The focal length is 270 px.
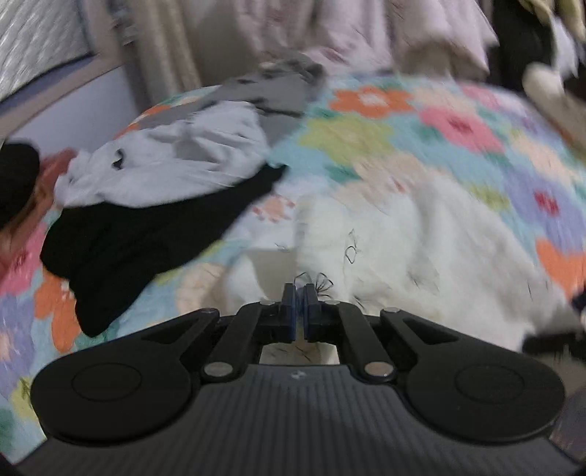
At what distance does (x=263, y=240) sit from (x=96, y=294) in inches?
7.18

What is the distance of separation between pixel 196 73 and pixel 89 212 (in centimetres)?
98.9

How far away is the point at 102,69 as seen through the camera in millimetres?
717

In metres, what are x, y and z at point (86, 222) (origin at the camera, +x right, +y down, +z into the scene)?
(-0.256, -0.007, 0.262)

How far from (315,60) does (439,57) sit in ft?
1.646

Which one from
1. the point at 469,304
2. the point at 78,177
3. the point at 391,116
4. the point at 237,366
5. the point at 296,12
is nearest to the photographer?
the point at 237,366

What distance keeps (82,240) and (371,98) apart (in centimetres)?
54.7

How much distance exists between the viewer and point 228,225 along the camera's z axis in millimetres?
278

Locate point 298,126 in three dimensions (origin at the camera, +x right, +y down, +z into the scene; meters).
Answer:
(0.002, -0.168, 0.431)

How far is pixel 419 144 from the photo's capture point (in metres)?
0.360

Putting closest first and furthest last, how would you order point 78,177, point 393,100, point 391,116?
1. point 78,177
2. point 391,116
3. point 393,100

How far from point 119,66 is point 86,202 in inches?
37.20

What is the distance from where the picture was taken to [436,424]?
0.039 m

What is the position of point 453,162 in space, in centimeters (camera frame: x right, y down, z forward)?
(21.1, -8.9, 32.2)

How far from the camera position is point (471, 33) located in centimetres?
59.2

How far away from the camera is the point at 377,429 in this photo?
0.041 metres

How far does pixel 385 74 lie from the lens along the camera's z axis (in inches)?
24.81

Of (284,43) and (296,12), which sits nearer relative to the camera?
(296,12)

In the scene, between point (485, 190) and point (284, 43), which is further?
point (284, 43)

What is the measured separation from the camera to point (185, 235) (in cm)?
26.4

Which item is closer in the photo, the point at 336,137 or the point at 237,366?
the point at 237,366

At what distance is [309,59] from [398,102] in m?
0.254

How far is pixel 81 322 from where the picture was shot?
7.74 inches
